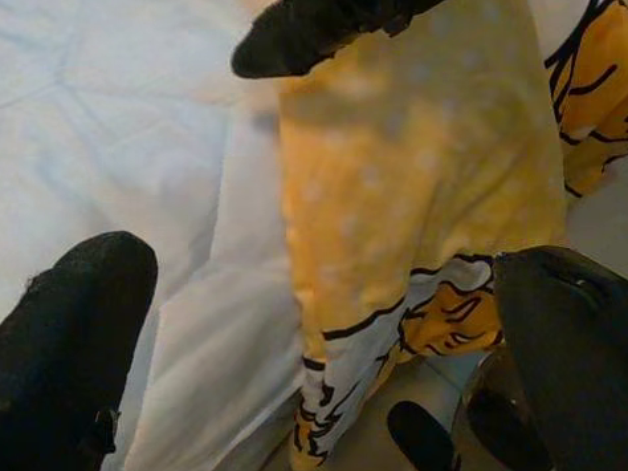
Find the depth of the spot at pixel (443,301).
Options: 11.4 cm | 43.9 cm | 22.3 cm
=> 43.9 cm
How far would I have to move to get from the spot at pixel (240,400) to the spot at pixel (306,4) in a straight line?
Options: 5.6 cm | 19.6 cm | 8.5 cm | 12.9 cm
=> 19.6 cm
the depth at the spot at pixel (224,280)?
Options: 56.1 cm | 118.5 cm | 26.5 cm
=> 26.5 cm
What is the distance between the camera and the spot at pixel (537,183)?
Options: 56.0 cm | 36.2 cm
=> 36.2 cm
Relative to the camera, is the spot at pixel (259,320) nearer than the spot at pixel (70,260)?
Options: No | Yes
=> No
